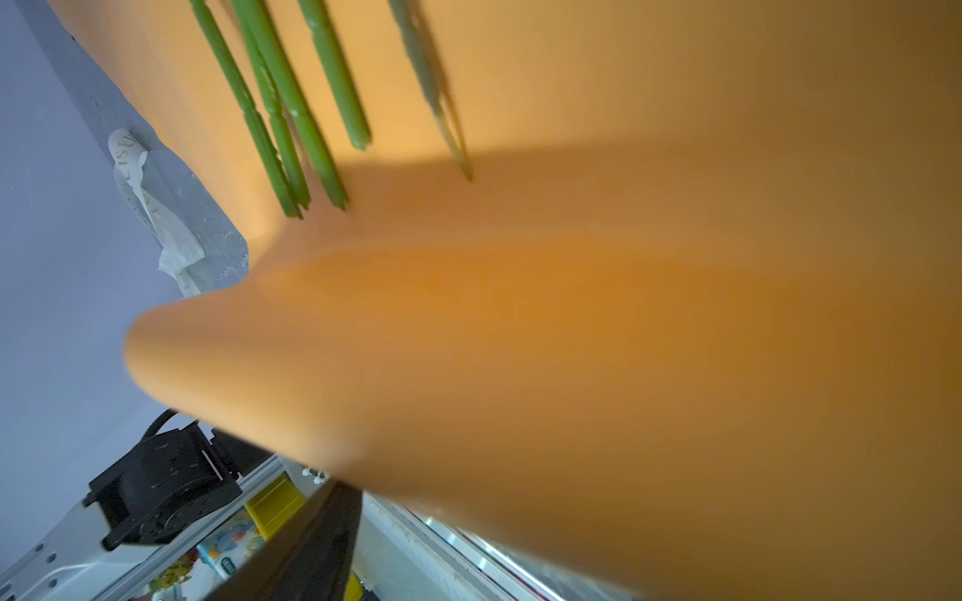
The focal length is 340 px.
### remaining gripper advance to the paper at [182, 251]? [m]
0.274 m.

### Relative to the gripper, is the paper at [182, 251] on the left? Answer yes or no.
Yes.

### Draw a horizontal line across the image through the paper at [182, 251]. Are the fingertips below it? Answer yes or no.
Yes.

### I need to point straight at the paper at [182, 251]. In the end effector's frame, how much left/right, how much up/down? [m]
Left by 0.315 m; down by 0.038 m.

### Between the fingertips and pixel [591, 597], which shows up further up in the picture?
The fingertips.

